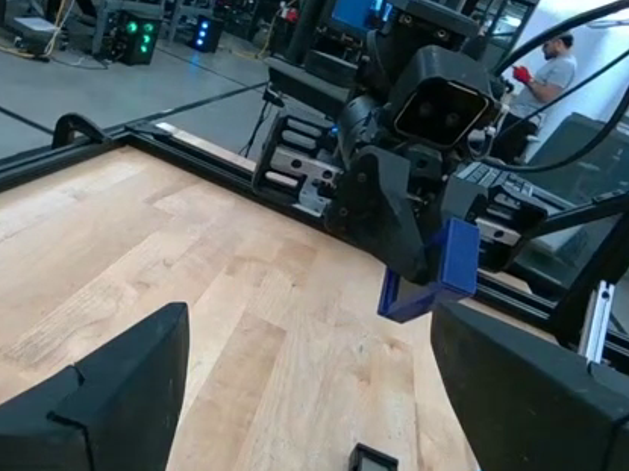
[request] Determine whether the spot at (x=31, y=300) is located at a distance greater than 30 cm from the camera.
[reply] Yes.
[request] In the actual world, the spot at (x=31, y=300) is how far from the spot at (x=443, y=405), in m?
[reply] 0.393 m.
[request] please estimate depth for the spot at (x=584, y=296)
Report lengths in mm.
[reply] 727 mm.
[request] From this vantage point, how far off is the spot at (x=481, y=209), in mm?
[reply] 339 mm.
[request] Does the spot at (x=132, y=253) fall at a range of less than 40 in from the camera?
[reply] Yes.
